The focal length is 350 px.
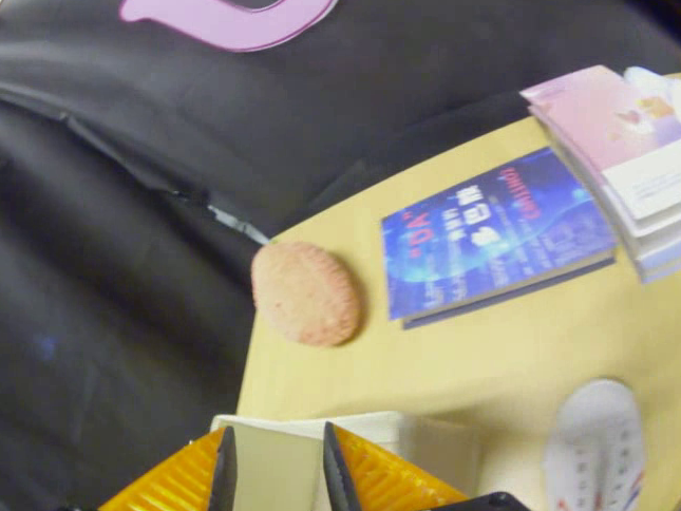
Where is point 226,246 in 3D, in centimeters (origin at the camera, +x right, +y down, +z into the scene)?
(-25.5, -2.7, 75.2)

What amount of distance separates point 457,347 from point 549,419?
5.65 inches

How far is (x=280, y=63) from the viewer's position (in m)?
0.525

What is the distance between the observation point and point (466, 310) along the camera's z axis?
0.379 metres

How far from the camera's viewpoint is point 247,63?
526mm

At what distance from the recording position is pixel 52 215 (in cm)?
49.2

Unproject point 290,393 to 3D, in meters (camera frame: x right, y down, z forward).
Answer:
(-0.070, 0.238, 0.482)

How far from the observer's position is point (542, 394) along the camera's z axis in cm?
27.1

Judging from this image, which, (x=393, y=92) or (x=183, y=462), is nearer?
(x=183, y=462)

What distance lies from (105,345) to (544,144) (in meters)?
0.817

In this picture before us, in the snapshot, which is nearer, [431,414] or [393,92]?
[431,414]

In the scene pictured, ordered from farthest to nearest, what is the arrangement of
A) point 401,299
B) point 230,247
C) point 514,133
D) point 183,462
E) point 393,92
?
1. point 230,247
2. point 393,92
3. point 514,133
4. point 401,299
5. point 183,462

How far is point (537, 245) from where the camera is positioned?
0.328 m

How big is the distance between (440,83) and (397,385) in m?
0.559

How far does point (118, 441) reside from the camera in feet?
1.394

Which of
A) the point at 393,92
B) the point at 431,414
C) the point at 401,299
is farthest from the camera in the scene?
the point at 393,92

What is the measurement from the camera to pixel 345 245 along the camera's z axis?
587mm

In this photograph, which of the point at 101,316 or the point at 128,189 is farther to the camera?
the point at 128,189

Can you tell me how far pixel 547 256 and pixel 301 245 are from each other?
1.068 feet

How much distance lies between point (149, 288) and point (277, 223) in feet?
1.165

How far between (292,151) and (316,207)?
0.548 ft

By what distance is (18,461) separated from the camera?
264 mm

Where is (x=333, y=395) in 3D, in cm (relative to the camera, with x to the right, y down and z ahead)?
(-0.5, 21.4, 43.1)
